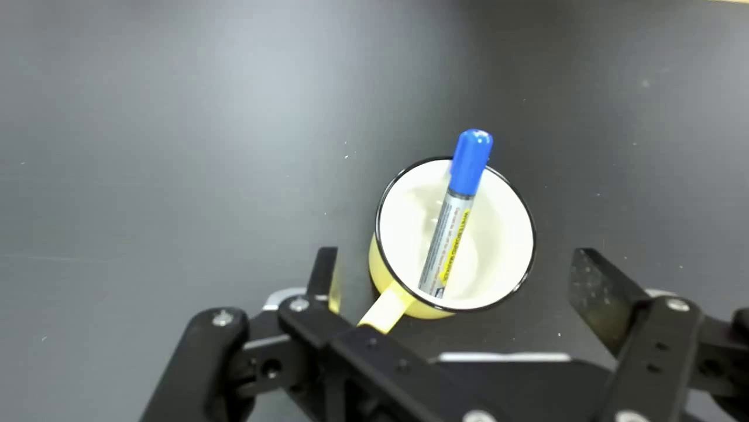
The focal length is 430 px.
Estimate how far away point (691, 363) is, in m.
0.088
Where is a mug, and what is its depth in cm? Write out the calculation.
Position in the image: (492, 264)
Endpoints: (372, 238), (532, 260)
Size in the image = sqrt((532 - 372)**2 + (260 - 238)**2) = 162 px
Physical size ~ 9.3 cm
Distance from the camera = focal length * physical size / size in the image = 430 * 9.3 / 162 = 24.7 cm
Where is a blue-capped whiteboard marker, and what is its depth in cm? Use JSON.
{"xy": [437, 261], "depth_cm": 23.1}
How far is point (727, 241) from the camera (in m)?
0.372
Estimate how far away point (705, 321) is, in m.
0.116
